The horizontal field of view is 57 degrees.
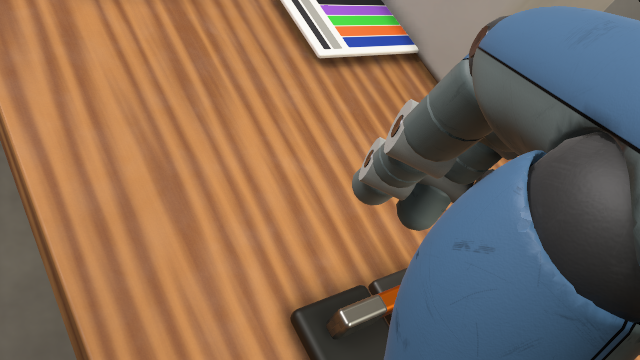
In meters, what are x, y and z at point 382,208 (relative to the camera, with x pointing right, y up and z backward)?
(0.112, -0.051, -1.043)

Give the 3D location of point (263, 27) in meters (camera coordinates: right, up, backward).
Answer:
(-0.117, 0.316, -1.210)

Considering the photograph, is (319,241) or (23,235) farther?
(23,235)

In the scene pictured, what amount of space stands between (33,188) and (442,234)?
0.77 metres

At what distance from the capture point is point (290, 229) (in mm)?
924

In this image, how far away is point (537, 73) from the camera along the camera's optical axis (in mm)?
142

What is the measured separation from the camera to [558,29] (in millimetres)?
147

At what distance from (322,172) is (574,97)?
909mm

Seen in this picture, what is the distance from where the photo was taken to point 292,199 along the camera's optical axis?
3.160ft

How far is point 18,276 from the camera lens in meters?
1.43

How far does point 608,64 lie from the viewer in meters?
0.12

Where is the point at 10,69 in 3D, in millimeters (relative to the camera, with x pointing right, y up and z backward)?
(-463, 165, -874)

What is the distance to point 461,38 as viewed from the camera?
1277 millimetres

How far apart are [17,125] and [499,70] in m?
0.81

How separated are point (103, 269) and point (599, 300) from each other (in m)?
0.73

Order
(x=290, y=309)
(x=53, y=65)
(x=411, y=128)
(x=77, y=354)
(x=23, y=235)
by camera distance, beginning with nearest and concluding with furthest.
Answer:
(x=411, y=128) < (x=77, y=354) < (x=290, y=309) < (x=53, y=65) < (x=23, y=235)

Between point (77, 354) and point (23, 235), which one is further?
point (23, 235)

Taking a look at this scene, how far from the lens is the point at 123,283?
2.468 ft

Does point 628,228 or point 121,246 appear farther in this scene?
point 121,246

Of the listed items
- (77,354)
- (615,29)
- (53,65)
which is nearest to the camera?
(615,29)

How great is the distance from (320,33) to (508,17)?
109.0cm

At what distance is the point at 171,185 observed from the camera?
0.88 meters
